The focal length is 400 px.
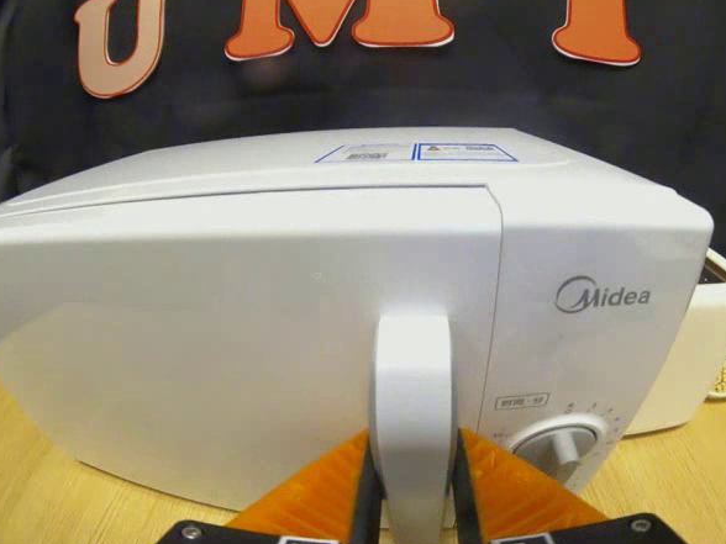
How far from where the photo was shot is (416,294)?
0.11 meters

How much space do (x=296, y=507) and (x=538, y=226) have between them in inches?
4.24

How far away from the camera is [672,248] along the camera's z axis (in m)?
0.10

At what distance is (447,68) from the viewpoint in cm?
48.8

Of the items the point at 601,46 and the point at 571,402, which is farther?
the point at 601,46

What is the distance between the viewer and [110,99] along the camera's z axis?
589 millimetres

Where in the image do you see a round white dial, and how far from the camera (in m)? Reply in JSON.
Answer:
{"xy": [561, 447], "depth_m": 0.129}

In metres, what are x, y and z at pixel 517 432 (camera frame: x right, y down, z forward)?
(0.058, 0.072, 0.137)

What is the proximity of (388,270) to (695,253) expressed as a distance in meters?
0.10

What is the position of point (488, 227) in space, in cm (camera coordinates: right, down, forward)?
(3.2, -1.3, 10.0)

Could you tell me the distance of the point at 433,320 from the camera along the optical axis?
112mm

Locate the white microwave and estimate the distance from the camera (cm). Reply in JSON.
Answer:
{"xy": [300, 302], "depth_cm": 11.5}

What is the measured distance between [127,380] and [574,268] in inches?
7.04

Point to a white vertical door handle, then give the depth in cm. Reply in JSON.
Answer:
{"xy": [415, 426], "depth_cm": 10.1}

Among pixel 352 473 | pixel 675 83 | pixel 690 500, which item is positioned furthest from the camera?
pixel 675 83

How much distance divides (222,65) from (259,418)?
24.11 inches

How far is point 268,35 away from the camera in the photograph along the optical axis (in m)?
0.50

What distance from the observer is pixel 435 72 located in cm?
49.4

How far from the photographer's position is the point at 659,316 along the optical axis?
0.355 feet

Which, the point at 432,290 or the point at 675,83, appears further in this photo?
the point at 675,83
